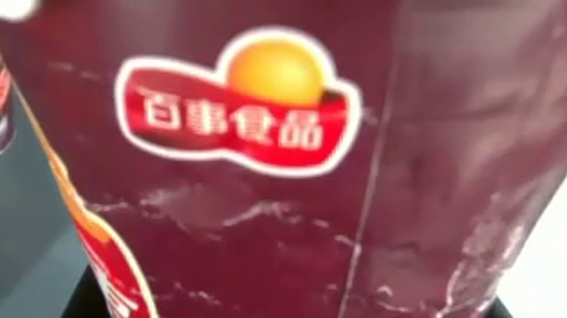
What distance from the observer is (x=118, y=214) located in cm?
5.1

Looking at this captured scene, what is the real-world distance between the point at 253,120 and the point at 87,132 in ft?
0.045

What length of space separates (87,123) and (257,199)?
1.5 centimetres

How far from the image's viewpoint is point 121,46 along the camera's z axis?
0.040 metres

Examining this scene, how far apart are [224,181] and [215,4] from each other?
14mm

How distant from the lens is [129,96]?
4.3 centimetres

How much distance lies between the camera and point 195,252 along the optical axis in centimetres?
5.1

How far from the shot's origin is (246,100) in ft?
0.137

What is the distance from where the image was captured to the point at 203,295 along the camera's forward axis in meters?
0.055

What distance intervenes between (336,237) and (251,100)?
0.047 feet

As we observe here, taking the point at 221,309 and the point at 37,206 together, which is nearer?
the point at 221,309

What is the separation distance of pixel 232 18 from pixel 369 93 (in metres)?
0.010

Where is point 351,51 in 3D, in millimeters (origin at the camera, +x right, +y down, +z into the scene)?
(4, -7, 39)

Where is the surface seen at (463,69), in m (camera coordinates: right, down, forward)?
(0.012, -0.006, 0.040)

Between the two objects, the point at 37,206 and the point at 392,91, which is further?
the point at 37,206

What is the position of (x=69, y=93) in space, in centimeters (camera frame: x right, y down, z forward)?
(-1.6, -0.5, 4.4)

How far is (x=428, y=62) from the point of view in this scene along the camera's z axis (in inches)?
1.57

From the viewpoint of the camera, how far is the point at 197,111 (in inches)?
1.68

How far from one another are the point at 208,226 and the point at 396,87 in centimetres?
1.9

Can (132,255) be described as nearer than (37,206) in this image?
Yes

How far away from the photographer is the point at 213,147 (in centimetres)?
4.4
